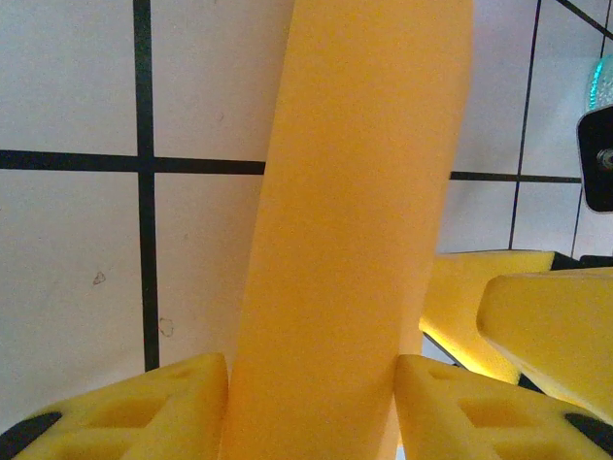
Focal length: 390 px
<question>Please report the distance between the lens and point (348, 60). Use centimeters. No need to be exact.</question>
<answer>Around 8 centimeters.</answer>
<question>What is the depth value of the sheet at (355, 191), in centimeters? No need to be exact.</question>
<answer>About 8 centimeters.</answer>
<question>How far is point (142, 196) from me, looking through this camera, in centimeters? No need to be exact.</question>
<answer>About 10 centimeters from the camera.</answer>
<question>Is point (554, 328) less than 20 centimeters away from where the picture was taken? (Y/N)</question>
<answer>Y</answer>
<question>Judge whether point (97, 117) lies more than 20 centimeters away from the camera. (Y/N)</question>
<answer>N</answer>
